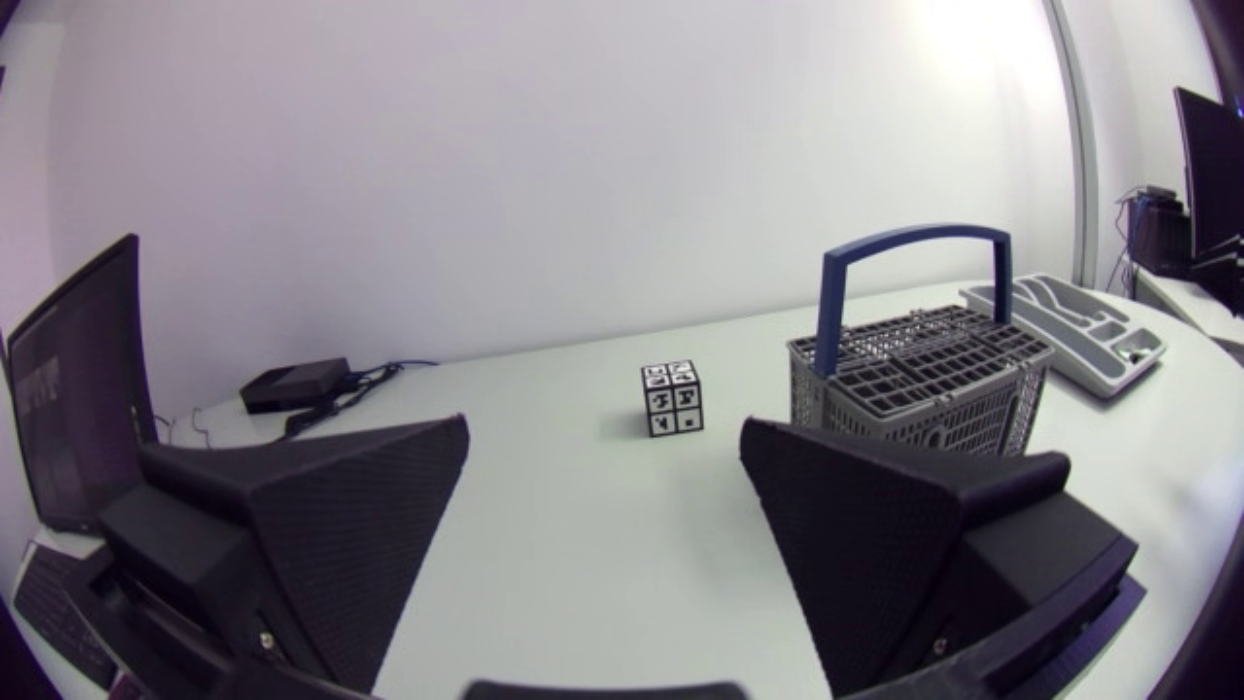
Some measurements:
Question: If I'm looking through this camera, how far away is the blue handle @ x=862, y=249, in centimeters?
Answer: 25.4 centimeters

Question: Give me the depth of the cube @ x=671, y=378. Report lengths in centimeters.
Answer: 46.8 centimeters

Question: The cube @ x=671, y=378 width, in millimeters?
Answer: 58 millimeters

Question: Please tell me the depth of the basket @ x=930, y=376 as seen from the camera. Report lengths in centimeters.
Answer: 25.6 centimeters

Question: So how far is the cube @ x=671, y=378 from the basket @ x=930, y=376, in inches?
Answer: 10.6 inches

